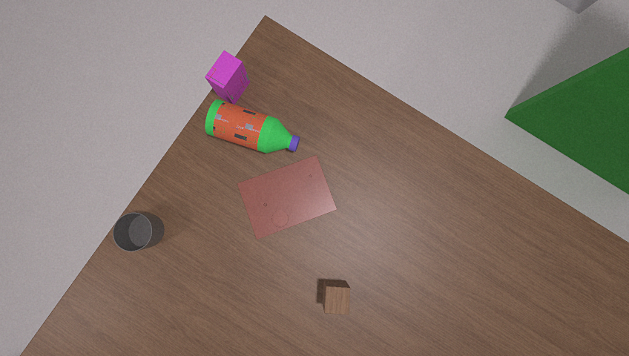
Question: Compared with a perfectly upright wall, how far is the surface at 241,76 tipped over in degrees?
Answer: 0

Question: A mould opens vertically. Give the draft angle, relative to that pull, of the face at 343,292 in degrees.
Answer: 90

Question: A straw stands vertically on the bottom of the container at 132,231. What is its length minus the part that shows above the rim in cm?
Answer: 4.7

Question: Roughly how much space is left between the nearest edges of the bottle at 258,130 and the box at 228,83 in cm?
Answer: 0.8

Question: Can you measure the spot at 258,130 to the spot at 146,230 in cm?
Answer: 28.9

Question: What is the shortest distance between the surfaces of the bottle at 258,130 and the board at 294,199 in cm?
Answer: 2.5

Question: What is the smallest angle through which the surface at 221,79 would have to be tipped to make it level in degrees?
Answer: 0

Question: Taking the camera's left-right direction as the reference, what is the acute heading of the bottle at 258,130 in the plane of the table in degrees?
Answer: 18

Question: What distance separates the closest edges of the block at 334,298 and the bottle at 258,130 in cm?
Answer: 24.8

